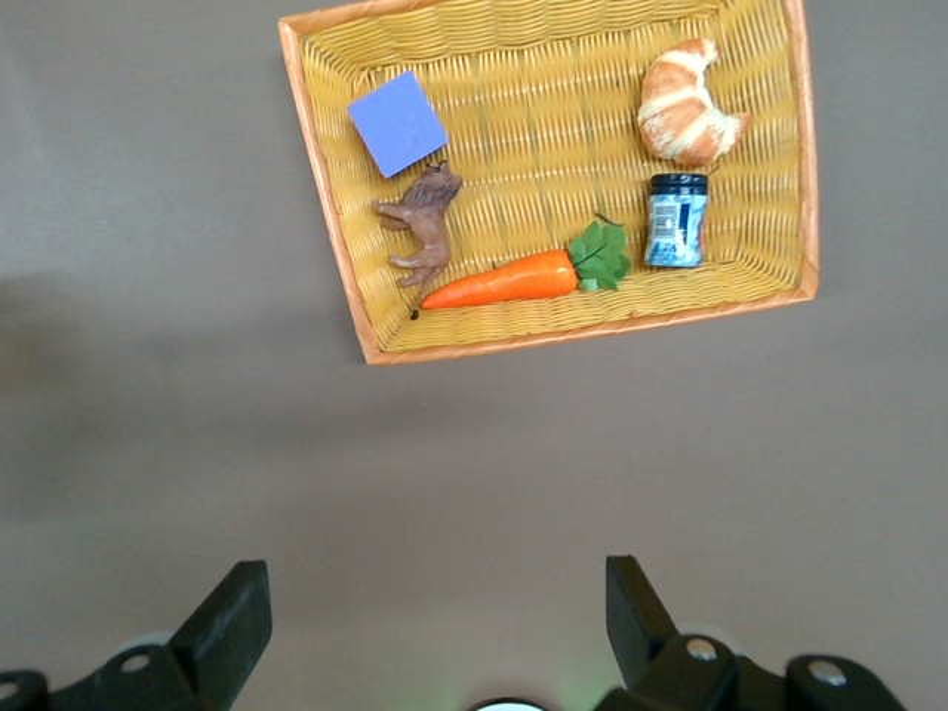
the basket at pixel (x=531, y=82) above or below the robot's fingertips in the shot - Above.
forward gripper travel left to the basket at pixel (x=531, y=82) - 36.3 cm.
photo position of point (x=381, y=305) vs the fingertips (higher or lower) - Higher.
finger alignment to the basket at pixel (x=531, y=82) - Right by 6.0 cm; up by 25.9 cm.
